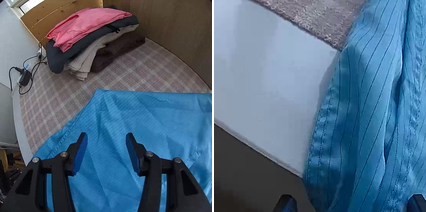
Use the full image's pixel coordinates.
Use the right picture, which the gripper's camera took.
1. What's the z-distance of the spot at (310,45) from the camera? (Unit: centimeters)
~17.7 cm
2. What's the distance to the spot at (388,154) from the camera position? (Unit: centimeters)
~12.0 cm
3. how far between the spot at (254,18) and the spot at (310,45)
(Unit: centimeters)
~5.0 cm
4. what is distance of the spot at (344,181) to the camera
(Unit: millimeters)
~117 mm
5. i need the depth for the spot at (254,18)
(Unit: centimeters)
~17.2 cm
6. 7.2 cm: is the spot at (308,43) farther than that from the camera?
yes
